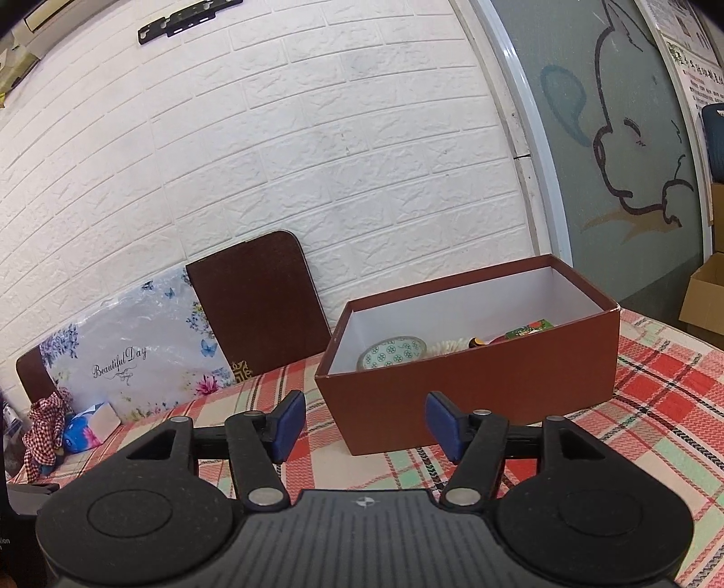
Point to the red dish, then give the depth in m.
I'd need a view that shows the red dish, and this one doesn't.
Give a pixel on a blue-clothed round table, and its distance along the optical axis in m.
There isn't a blue-clothed round table in this view.
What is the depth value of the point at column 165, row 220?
about 0.528 m
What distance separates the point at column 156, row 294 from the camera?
about 0.539 m
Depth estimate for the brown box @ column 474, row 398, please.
about 0.280 m
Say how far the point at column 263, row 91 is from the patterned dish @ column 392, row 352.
about 0.521 m
